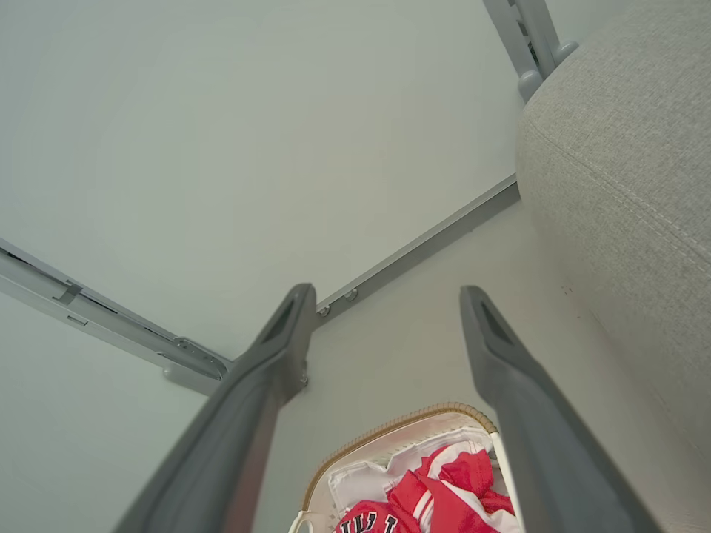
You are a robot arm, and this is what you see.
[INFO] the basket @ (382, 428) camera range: 0.466 metres.
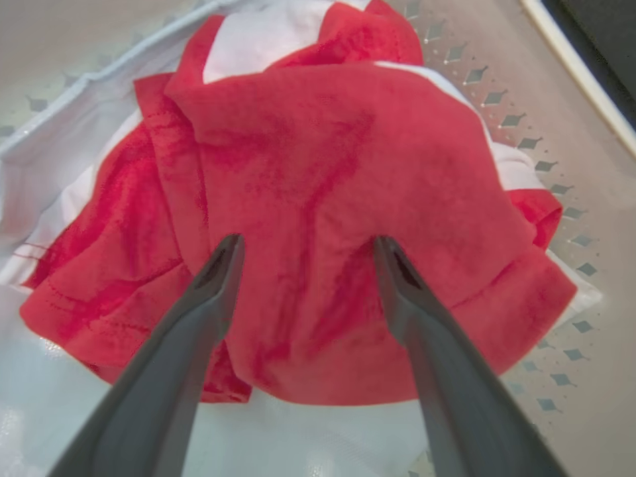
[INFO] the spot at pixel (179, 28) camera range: 0.103 metres.
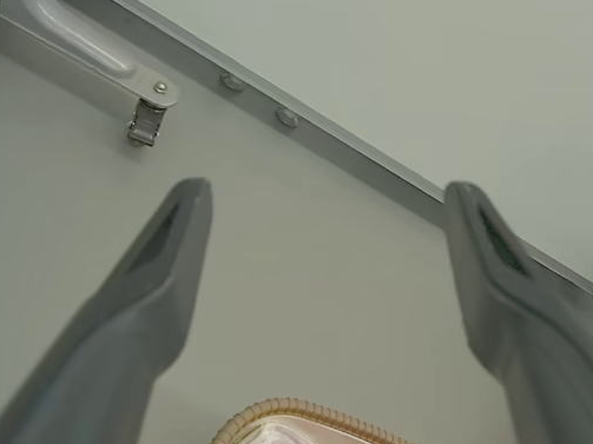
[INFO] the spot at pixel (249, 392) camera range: 0.592 metres.
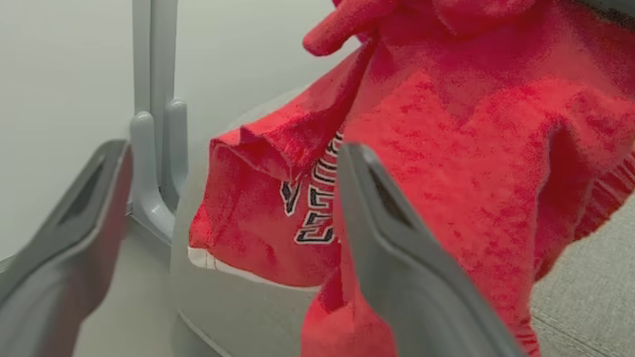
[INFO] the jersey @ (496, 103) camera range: 0.141 metres.
